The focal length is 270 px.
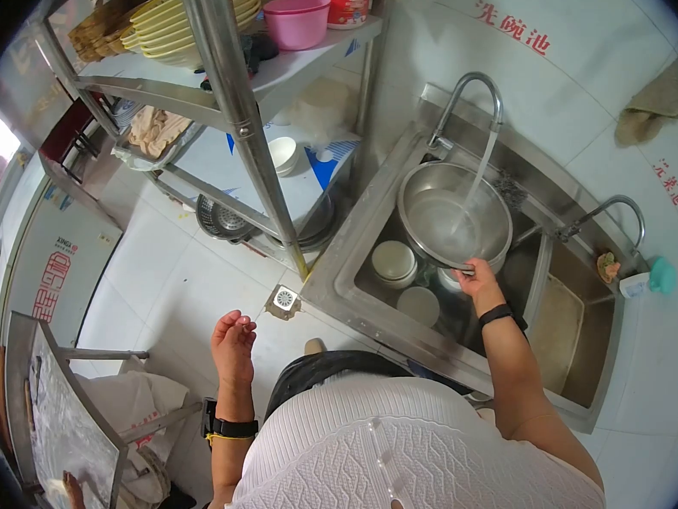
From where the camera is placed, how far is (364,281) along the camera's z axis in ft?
2.613

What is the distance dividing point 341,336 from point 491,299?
94.5 cm

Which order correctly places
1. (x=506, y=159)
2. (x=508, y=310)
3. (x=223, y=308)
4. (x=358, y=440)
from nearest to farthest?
1. (x=358, y=440)
2. (x=508, y=310)
3. (x=506, y=159)
4. (x=223, y=308)

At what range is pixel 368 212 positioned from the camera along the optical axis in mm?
567

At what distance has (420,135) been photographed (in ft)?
2.142

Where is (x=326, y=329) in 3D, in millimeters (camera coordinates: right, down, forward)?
(-64, 372, 1272)

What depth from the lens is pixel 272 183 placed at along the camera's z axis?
46.2 centimetres

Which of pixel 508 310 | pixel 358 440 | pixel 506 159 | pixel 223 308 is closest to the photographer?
pixel 358 440

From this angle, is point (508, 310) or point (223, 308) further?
point (223, 308)

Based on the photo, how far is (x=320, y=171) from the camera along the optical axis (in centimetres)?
79.4

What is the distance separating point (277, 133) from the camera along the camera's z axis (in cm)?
84.3

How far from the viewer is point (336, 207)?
3.680ft

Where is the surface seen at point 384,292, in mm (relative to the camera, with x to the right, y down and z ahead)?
(129, 107, 741)

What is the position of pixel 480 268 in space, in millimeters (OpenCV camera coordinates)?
(284, 27, 475)

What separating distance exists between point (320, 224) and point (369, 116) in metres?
0.480

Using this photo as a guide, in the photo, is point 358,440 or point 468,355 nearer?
point 358,440

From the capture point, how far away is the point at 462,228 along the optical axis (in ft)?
2.150

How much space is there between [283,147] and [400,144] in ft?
1.045

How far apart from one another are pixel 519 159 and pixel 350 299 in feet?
1.814

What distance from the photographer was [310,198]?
76.4cm

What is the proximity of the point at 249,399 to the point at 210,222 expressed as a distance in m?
0.978

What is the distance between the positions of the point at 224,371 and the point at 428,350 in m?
0.375
